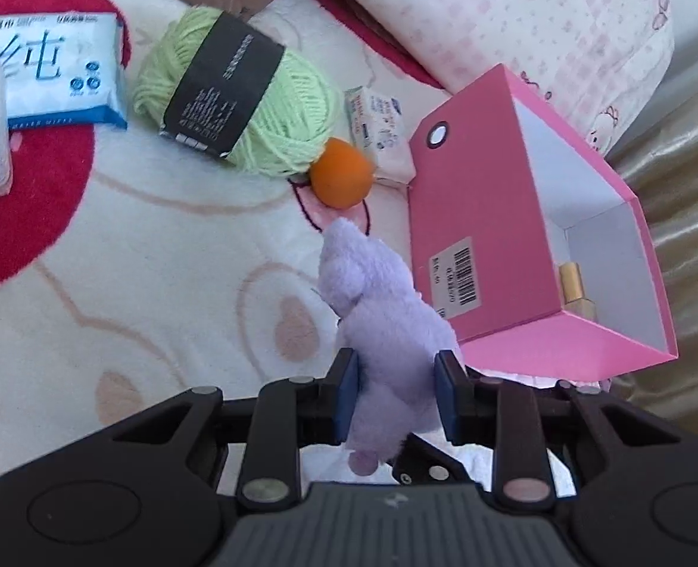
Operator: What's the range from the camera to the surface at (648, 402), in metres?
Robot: 0.664 m
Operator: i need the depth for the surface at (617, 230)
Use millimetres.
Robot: 460 mm
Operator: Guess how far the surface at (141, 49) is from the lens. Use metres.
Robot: 0.238 m
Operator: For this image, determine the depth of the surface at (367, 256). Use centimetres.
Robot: 16.7 cm
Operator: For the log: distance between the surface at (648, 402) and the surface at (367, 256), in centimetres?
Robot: 77.0 cm
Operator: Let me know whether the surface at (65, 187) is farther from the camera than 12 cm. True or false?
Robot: true
